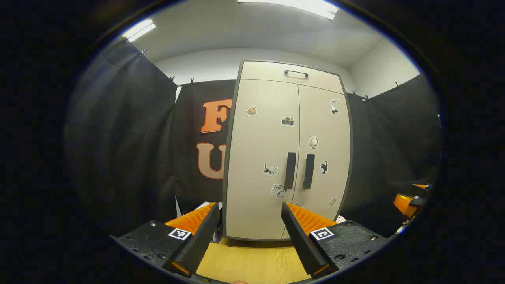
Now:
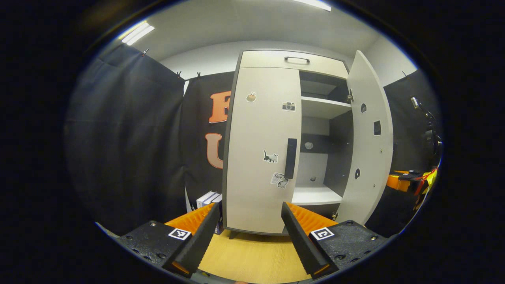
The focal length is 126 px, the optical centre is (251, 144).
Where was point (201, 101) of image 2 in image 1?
[193, 109]
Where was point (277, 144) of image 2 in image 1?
[277, 158]
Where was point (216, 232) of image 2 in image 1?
[214, 241]
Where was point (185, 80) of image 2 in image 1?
[177, 86]
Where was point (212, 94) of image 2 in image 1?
[204, 103]
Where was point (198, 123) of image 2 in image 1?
[189, 132]
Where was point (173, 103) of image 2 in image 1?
[165, 110]
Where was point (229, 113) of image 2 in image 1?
[229, 125]
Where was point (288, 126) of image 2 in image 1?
[288, 141]
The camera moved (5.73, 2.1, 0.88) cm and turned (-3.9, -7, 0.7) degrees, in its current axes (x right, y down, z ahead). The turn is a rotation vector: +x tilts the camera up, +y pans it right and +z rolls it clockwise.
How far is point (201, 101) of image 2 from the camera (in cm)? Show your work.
Match in image 1: (193, 109)
Lens distortion: too large to triangulate
Estimated depth: about 102.5 cm
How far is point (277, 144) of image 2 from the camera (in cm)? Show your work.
Match in image 1: (277, 158)
Lens distortion: small
Without the rotation = (277, 158) rotated by (3.9, 7, -0.7) degrees = (293, 149)
Disparity in x = 293 - 277 = 16 px
Pixels from centre = 293 - 251 = 42 px
Depth = (focal length * move right - pixels from centre * move ahead) / disparity = (126 * 5.73 - 42 * 0.88) / 16 = (721.98 - 36.96) / 16 = 685.02 / 16 = 42.8 cm
